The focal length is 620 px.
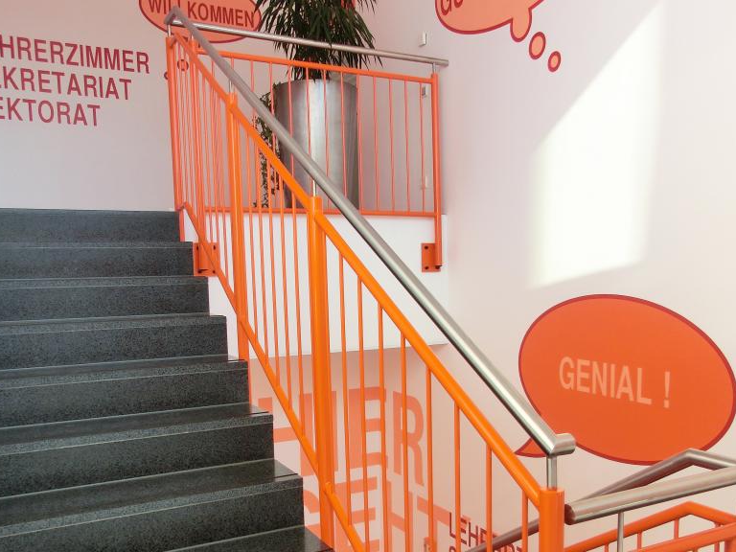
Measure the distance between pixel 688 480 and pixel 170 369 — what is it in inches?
65.5

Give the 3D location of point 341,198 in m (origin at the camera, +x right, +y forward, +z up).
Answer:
(-0.07, 1.74, 0.22)

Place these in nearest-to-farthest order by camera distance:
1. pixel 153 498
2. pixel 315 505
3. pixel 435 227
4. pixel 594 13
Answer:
pixel 153 498 → pixel 594 13 → pixel 435 227 → pixel 315 505

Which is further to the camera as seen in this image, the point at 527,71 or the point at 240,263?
the point at 527,71

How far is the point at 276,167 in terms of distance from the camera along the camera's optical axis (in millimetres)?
2040

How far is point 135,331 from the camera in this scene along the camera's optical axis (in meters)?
2.38

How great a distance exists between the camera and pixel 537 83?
3.31m

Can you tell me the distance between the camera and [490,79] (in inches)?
142

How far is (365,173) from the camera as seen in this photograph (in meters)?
4.99

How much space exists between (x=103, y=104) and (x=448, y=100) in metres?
2.68

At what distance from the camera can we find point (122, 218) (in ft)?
9.43

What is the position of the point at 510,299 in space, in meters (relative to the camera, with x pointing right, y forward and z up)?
(0.81, 3.54, -0.13)

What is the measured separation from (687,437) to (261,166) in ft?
12.1

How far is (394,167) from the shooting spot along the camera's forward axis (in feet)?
15.2

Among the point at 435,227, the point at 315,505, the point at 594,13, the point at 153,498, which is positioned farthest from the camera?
the point at 315,505

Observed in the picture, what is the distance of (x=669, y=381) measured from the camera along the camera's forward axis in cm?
270

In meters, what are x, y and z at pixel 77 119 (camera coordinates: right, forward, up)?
(-2.19, 4.64, 1.18)

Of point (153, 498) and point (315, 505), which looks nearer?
point (153, 498)

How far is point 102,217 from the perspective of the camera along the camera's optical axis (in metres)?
2.84

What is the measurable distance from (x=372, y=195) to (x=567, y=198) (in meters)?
2.10

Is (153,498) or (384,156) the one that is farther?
(384,156)

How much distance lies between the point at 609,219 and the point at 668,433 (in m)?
0.99

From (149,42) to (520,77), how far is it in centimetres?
306
